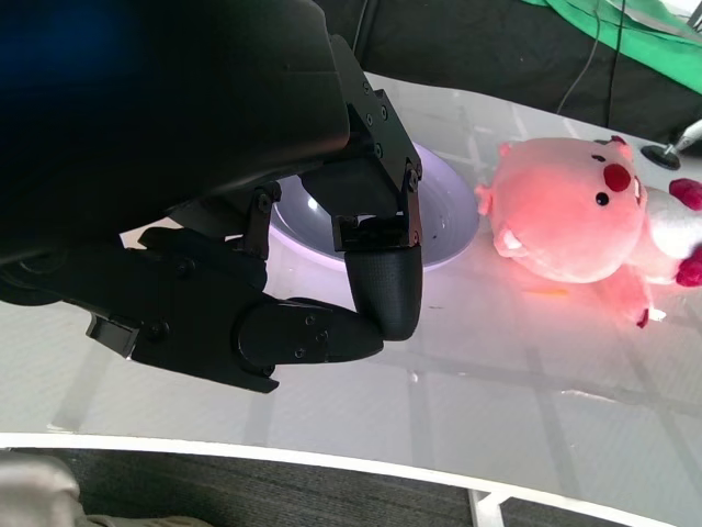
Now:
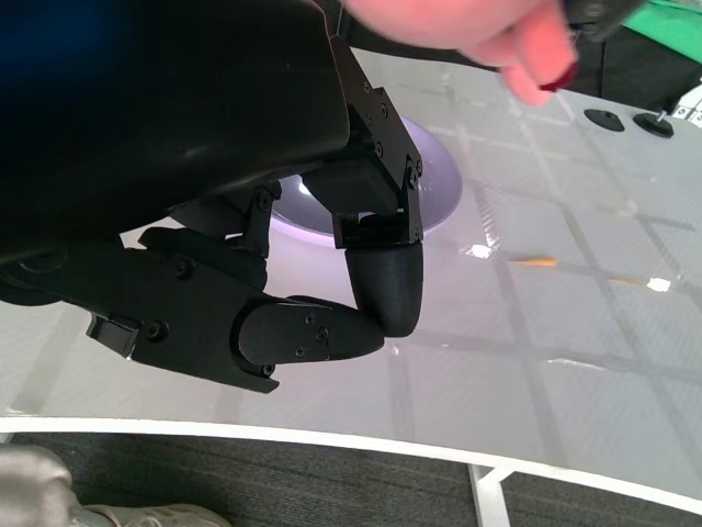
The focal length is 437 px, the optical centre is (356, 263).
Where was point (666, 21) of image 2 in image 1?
[673, 55]
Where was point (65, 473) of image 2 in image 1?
[73, 486]
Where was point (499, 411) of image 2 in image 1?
[514, 441]
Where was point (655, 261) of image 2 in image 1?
[663, 296]
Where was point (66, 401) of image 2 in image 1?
[103, 419]
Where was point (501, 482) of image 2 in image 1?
[500, 505]
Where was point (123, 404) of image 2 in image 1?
[157, 424]
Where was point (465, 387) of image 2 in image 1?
[482, 416]
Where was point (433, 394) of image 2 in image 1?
[451, 423]
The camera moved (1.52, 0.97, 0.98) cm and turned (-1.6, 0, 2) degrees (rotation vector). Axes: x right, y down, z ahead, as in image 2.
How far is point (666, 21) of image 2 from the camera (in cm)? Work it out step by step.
Match in image 1: (673, 55)
Lens distortion: small
Corrected for the turn = (673, 55) rotated by (1.6, 0, -2) degrees = (670, 29)
Disparity in y = 29 - 21 = 8 px, too small to triangulate
Depth ≈ 82.4 cm
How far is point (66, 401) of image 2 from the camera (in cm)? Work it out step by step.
Match in image 1: (103, 419)
Lens distortion: small
Corrected for the turn = (103, 419) rotated by (1.6, 0, -2) degrees = (111, 414)
Disparity in x = 111 - 66 = 45 px
Pixels from centre = 111 - 356 = -245 px
Depth = (focal length * move right - pixels from centre * move ahead) / disparity = (437 * 1.52 - (-245) * 0.98) / 45 = (664.24 - (-240.1)) / 45 = 904.34 / 45 = 20.1 cm
